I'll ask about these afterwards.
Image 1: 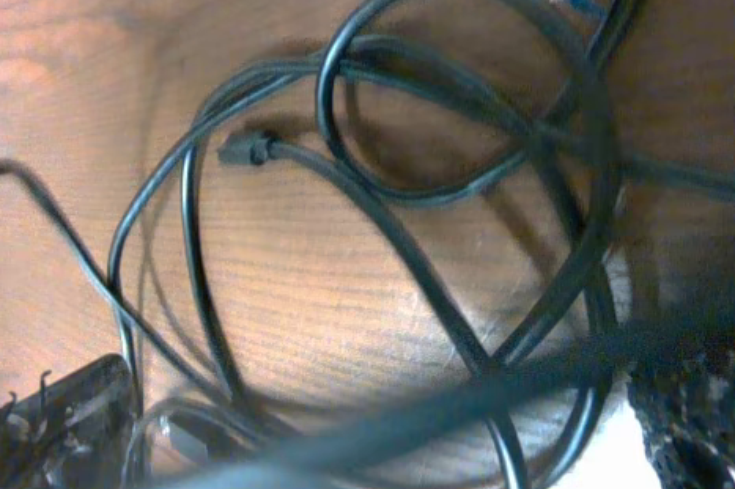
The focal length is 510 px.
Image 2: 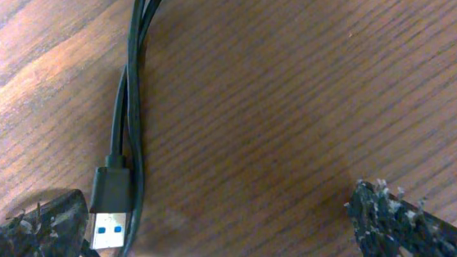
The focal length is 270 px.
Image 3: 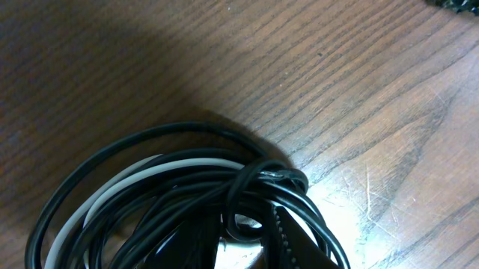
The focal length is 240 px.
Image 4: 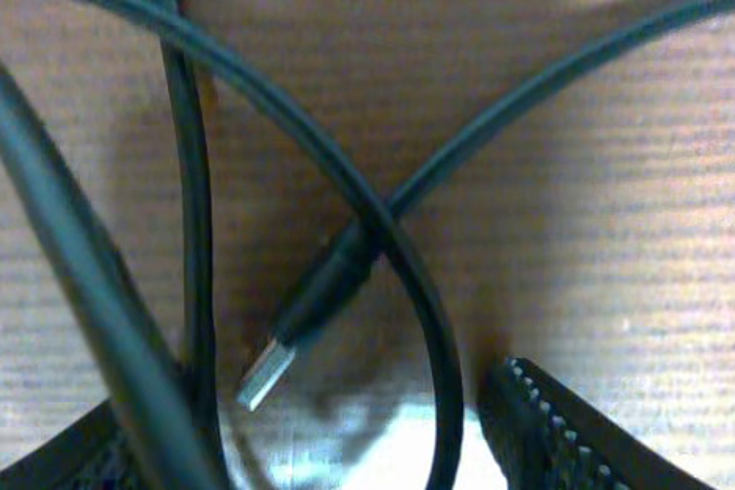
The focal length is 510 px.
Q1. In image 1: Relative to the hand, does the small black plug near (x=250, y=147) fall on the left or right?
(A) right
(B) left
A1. B

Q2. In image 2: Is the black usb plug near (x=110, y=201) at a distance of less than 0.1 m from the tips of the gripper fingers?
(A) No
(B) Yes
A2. B

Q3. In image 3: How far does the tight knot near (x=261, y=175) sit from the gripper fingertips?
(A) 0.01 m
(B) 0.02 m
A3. B

